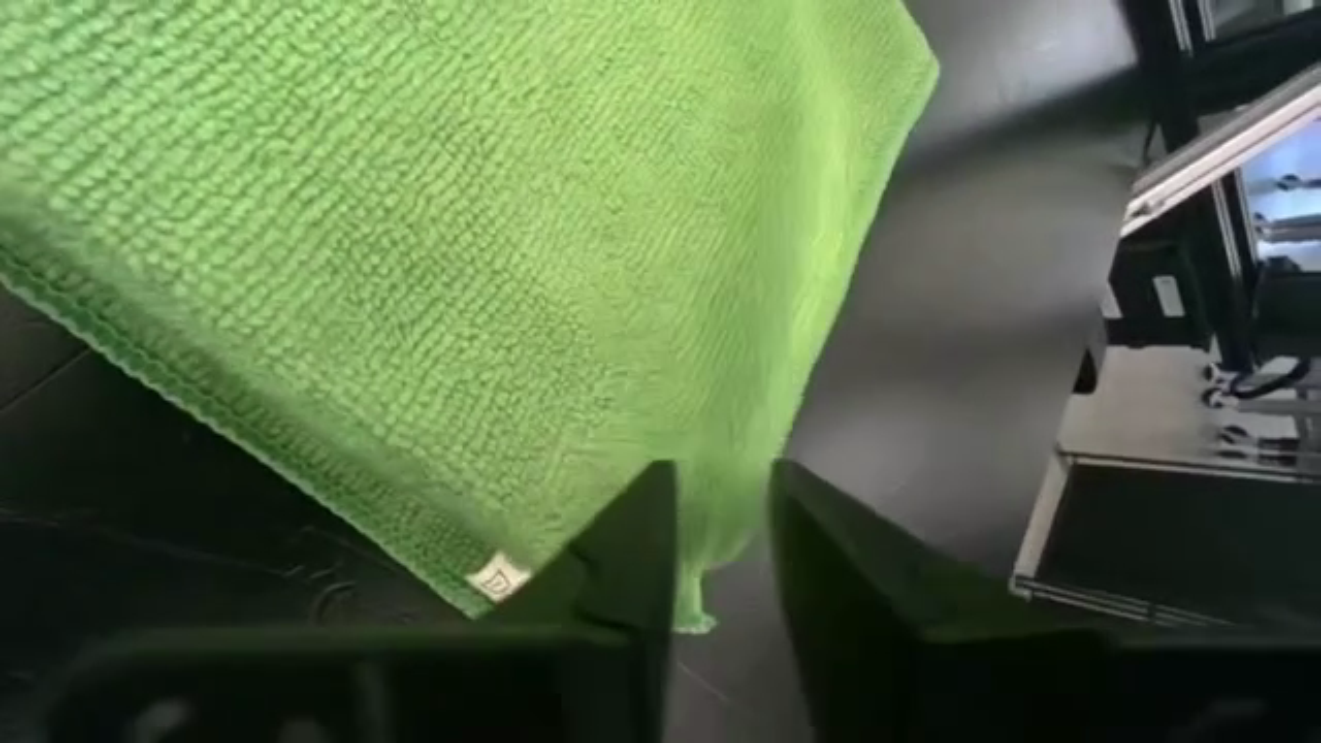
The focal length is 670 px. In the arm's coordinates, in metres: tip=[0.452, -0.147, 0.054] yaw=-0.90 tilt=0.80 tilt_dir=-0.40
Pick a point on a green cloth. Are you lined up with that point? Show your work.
Green cloth: at (450, 234)
Where the gripper would land if it went straight down: (569, 467)
Error right in the picture ≈ -0.027 m
Error up in the picture ≈ 0.047 m
Picture right, in the arm's axes = (cos(yaw), sin(yaw)) = (cos(-0.90), sin(-0.90)) = (0.622, -0.783)
Picture up, in the arm's axes = (-sin(yaw), cos(yaw)) = (0.783, 0.622)
Move = error right × picture right + error up × picture up = -0.027 × (0.622, -0.783) + 0.047 × (0.783, 0.622) = (0.020, 0.050) m
Target = tip + move = (0.452, -0.147) + (0.020, 0.050) = (0.472, -0.097) m
Length of the move = √(0.020² + 0.050²) = 0.054 m
Lined up (within 0.02 m)? 0.054 ≥ 0.02, so no
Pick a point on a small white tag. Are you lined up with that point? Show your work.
Small white tag: at (502, 570)
Where the gripper would land if it went straight down: (569, 467)
Error right in the picture ≈ -0.017 m
Error up in the picture ≈ -0.018 m
Picture right, in the arm's axes = (cos(yaw), sin(yaw)) = (cos(-0.90), sin(-0.90)) = (0.622, -0.783)
Picture up, in the arm's axes = (-sin(yaw), cos(yaw)) = (0.783, 0.622)
Move = error right × picture right + error up × picture up = -0.017 × (0.622, -0.783) + (-0.018) × (0.783, 0.622) = (-0.025, 0.002) m
Target = tip + move = (0.452, -0.147) + (-0.025, 0.002) = (0.427, -0.145) m
Length of the move = √((-0.025)² + 0.002²) = 0.025 m
Lined up (within 0.02 m)? 0.025 ≥ 0.02, so no
